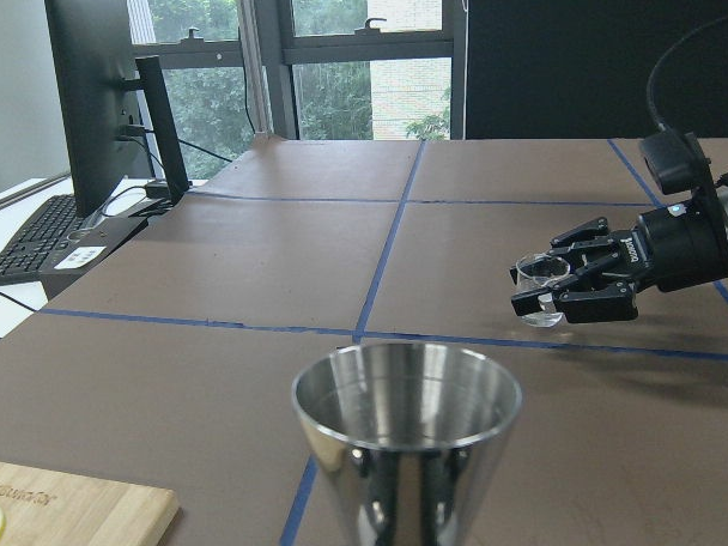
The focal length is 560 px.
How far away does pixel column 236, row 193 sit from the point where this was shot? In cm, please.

102.0

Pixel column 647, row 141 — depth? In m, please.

0.460

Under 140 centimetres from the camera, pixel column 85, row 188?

Yes.

